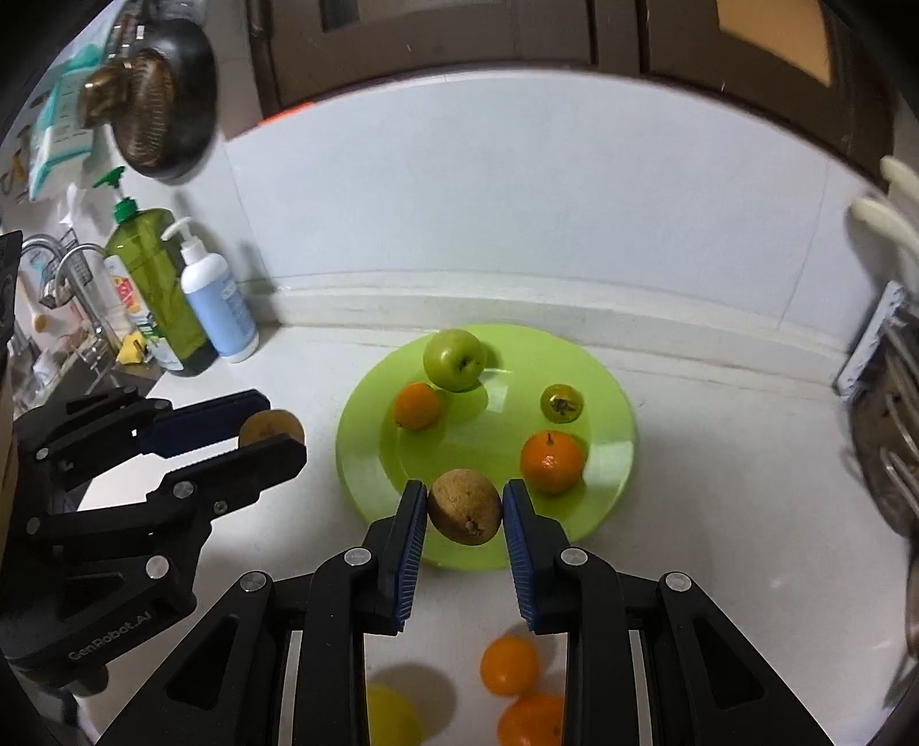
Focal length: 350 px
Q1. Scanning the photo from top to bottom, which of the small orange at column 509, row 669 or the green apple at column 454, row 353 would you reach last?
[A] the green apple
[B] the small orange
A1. B

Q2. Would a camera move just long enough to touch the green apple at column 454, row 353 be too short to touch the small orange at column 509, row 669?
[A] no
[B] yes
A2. A

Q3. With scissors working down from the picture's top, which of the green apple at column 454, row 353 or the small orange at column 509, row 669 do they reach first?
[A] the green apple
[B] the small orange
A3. A

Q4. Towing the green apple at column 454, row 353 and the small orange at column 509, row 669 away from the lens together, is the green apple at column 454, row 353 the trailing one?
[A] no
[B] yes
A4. A

